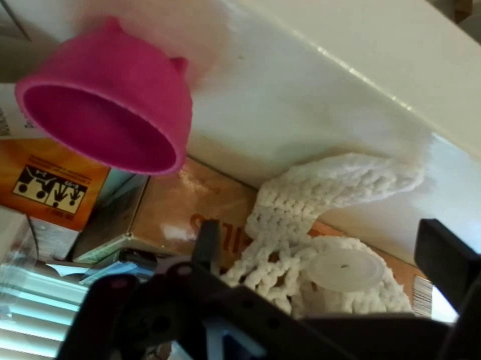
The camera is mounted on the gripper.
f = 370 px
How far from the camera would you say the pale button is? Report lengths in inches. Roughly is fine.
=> 7 in
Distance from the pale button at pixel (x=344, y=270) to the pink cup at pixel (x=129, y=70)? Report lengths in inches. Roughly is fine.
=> 5 in
